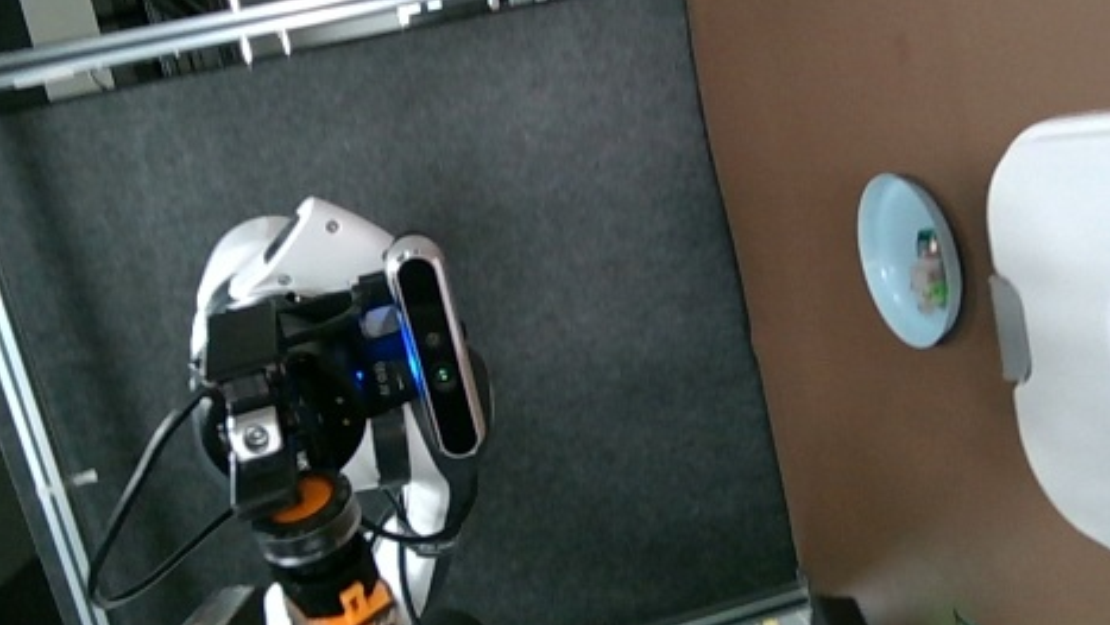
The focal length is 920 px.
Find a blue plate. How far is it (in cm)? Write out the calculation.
Pixel: (911, 257)
Endpoints: (888, 175), (931, 345)
Span in the image = √((931 − 888)² + (345 − 175)²) = 175 px
Physical span ≈ 18.1 cm
Depth = focal length × physical span ÷ span in the image = 920 × 18.1 ÷ 175 = 95.2 cm
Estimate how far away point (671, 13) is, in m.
1.564
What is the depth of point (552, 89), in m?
1.558
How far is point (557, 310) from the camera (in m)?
1.603
